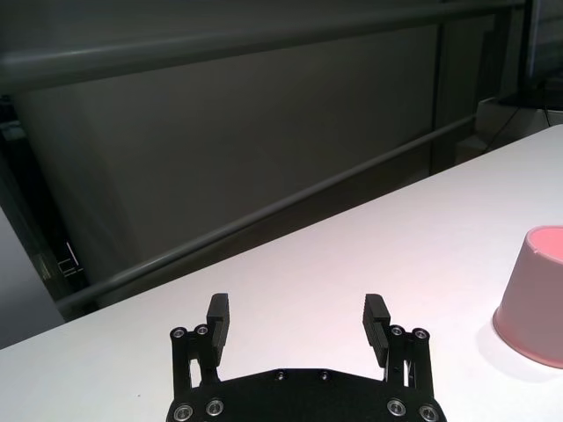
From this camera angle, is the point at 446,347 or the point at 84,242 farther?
the point at 84,242

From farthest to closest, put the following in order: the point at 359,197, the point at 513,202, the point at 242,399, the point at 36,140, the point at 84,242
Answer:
the point at 359,197 > the point at 84,242 > the point at 36,140 > the point at 513,202 > the point at 242,399

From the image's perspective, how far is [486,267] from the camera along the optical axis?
343 millimetres

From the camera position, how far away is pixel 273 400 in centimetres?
10.0

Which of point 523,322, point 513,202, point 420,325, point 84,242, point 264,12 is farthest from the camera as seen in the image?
point 264,12

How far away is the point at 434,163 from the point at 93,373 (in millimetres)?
1568

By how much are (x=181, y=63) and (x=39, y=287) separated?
1.247ft

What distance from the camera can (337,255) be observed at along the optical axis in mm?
391

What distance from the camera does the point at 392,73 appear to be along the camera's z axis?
1178mm

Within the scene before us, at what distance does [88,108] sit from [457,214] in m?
0.67

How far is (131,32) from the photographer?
0.67m

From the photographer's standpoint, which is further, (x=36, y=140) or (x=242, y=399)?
(x=36, y=140)

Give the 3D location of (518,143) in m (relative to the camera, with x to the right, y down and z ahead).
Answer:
(0.442, -0.123, 0.629)

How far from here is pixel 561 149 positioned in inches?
22.80

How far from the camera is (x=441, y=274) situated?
342mm

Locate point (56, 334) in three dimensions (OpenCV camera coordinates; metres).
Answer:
(-0.213, 0.119, 0.327)

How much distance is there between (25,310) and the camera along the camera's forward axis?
374mm

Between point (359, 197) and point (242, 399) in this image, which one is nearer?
point (242, 399)

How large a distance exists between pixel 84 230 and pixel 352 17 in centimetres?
73.2

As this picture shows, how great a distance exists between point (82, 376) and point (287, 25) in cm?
61.3

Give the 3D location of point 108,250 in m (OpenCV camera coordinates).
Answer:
(-0.388, 0.091, 0.783)

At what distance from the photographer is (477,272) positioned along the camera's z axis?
0.34 metres

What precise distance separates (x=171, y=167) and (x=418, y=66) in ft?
3.21
